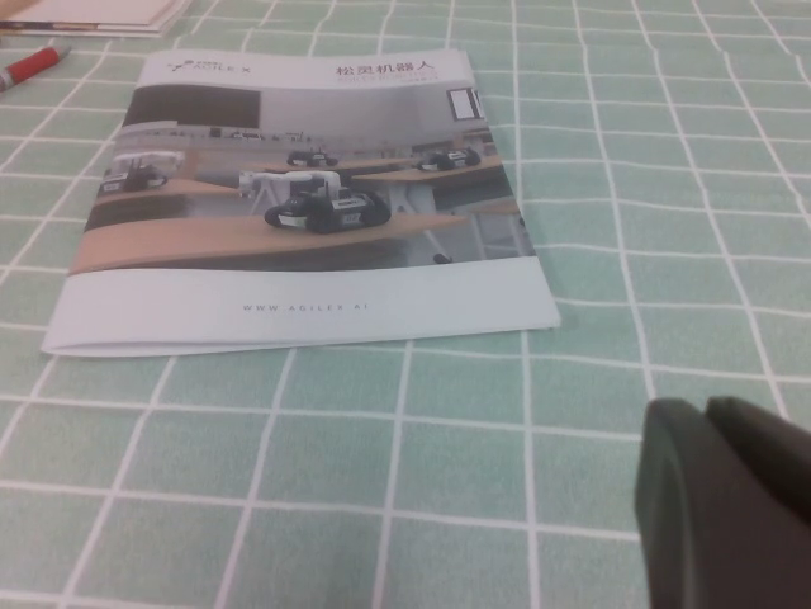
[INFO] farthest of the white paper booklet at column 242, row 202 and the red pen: red pen
